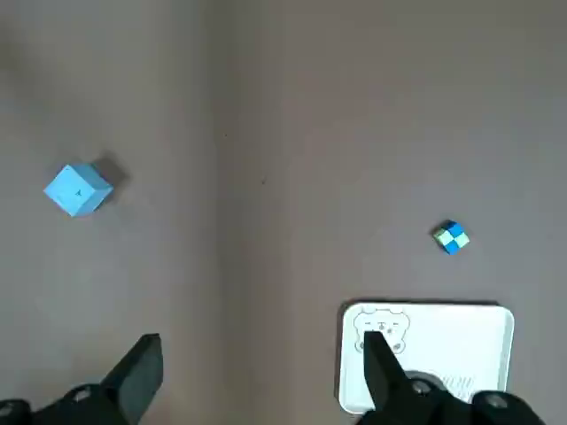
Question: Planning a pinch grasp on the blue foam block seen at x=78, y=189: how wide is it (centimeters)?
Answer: Approx. 8.0 cm.

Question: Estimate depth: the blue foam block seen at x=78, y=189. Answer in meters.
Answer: Approx. 0.538 m.

